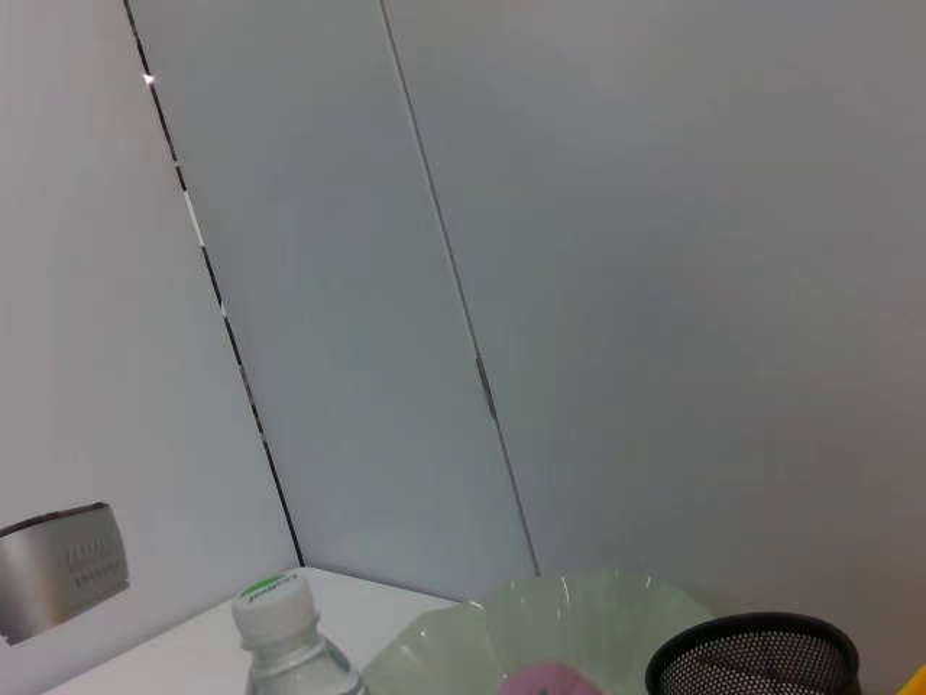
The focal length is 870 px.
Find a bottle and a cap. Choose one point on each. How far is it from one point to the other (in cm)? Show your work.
Bottle: pixel (297, 662), depth: about 36.0 cm
Cap: pixel (271, 608), depth: about 35.2 cm
Difference in the image plane: about 2.6 cm
Depth difference = 36.0 - 35.2 = 0.8 cm
Distance = sqrt(difference in the image plane^2 + depth difference^2) = sqrt(2.6^2 + 0.8^2) = 2.7 cm
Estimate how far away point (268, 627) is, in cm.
35.3
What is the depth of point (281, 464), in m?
0.950
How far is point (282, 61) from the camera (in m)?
0.710
